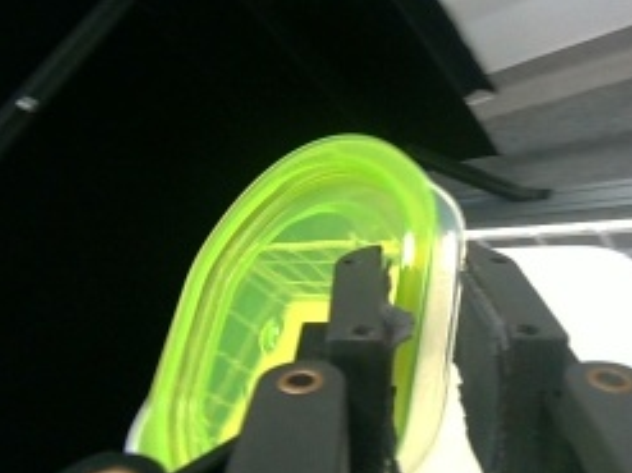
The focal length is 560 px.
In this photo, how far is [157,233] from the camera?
3.787ft

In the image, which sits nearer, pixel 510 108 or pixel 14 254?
pixel 14 254

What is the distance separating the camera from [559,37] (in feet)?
5.294

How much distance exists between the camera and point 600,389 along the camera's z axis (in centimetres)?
6.5

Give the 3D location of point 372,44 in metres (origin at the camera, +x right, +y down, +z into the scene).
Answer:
(0.133, -0.438, 1.283)

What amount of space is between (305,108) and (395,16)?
1.009ft

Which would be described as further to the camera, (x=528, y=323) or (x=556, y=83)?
(x=556, y=83)

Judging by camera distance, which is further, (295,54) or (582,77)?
(582,77)

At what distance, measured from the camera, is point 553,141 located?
1518 mm

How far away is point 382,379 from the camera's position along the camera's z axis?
7.8 centimetres

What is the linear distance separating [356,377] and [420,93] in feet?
4.403

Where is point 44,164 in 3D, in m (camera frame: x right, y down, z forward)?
(-0.473, -0.125, 1.034)

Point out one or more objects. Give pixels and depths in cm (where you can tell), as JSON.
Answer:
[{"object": "white container", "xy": [597, 336], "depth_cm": 14.5}, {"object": "green lid", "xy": [310, 300]}]

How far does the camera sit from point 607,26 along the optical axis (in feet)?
4.973

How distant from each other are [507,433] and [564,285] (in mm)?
100

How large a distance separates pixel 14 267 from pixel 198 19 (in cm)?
60.2

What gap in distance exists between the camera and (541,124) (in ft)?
5.241

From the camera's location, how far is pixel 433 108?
1.371m
